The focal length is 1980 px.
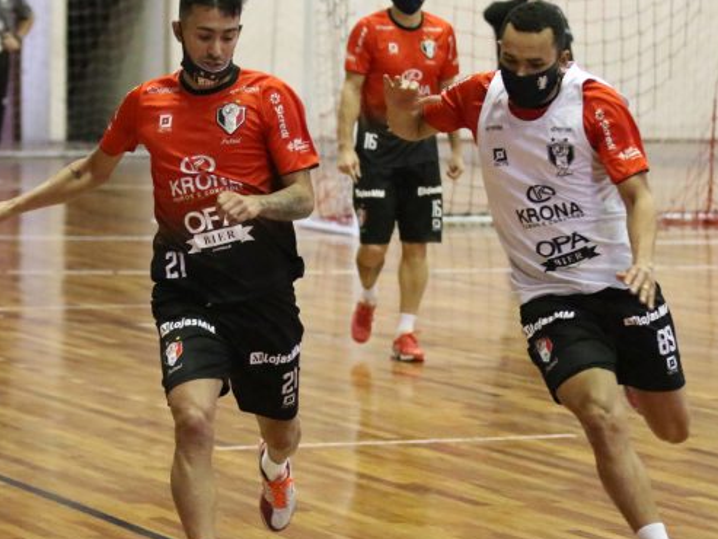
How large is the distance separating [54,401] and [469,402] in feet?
6.52

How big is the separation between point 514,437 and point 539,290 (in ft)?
8.44

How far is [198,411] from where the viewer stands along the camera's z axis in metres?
5.67

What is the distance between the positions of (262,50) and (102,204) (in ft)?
28.1

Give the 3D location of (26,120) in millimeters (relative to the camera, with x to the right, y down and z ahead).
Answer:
(-4677, -2104, 27742)

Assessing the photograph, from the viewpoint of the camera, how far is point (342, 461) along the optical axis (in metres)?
8.11

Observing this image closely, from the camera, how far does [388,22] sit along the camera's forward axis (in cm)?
1088

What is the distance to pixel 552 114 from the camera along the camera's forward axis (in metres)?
6.12

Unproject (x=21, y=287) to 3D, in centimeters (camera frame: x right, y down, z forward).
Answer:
(-231, 12, 1344)

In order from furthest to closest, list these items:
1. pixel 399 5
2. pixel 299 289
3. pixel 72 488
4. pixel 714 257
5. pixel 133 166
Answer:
1. pixel 133 166
2. pixel 714 257
3. pixel 299 289
4. pixel 399 5
5. pixel 72 488

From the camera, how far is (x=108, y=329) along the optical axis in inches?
459

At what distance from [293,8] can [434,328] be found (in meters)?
17.0

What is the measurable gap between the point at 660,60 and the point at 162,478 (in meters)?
22.2

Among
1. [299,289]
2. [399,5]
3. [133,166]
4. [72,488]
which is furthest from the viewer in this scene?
[133,166]

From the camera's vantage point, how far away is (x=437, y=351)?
36.3 feet

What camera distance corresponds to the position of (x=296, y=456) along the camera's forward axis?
815cm

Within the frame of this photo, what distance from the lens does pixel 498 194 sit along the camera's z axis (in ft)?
20.6

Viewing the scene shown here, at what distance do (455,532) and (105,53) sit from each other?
22036 mm

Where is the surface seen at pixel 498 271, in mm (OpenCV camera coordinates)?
(1058, 17, 15017)

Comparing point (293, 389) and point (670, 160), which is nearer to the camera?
point (293, 389)

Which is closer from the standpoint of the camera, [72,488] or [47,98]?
[72,488]

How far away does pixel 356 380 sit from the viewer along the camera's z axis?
1006cm

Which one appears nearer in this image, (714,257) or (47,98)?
(714,257)
